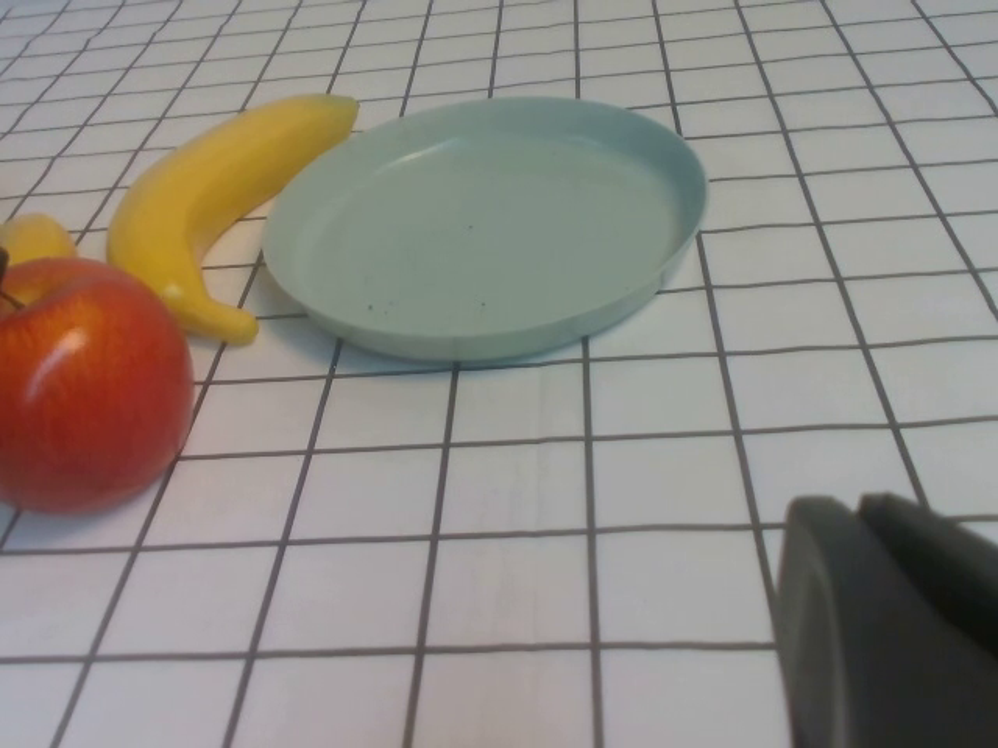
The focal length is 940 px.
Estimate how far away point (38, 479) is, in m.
0.282
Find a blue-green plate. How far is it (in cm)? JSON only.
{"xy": [501, 226], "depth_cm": 40.9}
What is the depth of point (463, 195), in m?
0.433
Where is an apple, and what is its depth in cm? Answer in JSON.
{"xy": [95, 357], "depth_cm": 28.4}
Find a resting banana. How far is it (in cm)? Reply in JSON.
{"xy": [230, 170], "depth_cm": 42.7}
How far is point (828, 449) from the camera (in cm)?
29.7
